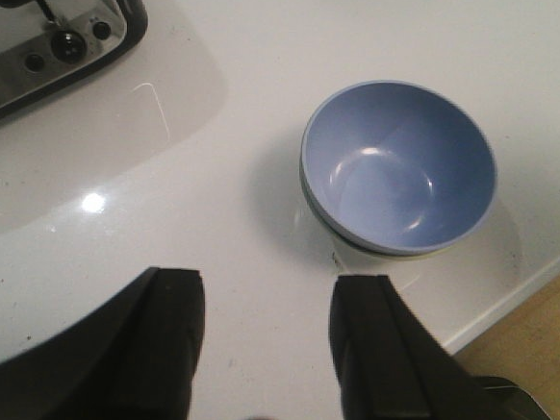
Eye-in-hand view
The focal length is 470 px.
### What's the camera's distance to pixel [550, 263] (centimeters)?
Approximately 36.9cm

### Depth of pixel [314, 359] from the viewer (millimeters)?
Approximately 344mm

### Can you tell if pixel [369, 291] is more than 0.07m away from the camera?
Yes

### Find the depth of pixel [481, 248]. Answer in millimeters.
Approximately 374mm

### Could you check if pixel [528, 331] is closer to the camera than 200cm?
Yes

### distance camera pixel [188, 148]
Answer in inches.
Approximately 16.0in

